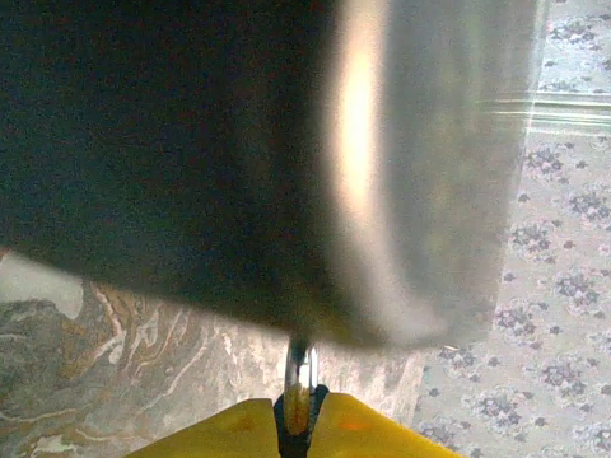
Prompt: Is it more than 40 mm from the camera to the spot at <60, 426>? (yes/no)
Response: yes

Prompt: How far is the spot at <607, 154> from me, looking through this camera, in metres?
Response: about 0.70 m

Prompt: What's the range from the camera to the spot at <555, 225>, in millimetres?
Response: about 689 mm

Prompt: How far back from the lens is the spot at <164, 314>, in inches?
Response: about 5 in

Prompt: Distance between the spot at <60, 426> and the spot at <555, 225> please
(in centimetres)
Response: about 71 cm

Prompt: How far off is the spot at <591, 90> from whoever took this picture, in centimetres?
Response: about 68 cm

